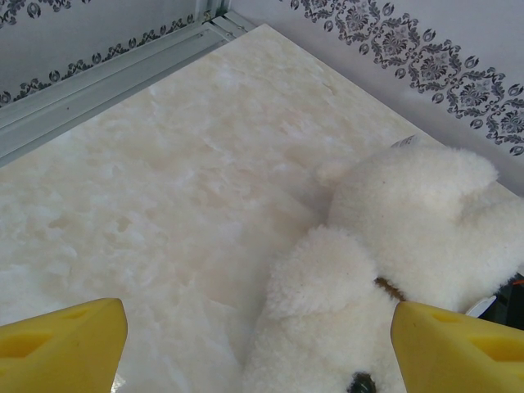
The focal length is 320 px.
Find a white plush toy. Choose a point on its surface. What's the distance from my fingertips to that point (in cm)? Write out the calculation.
Where the fingertips would meet: at (259, 316), depth ≈ 9.4 cm
White plush toy: at (413, 231), depth ≈ 21.0 cm
Forward = object depth − fingertip depth = 21.0 − 9.4 = 11.6 cm
Right of the fingertips ≈ 10.2 cm
Down from the fingertips ≈ -1.3 cm
Straight-line distance = √(forward² + right² + down²) = √(11.6² + 10.2² + (-1.3)²) = 15.5 cm
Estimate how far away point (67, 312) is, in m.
0.08
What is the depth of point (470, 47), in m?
0.37
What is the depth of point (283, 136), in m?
0.37
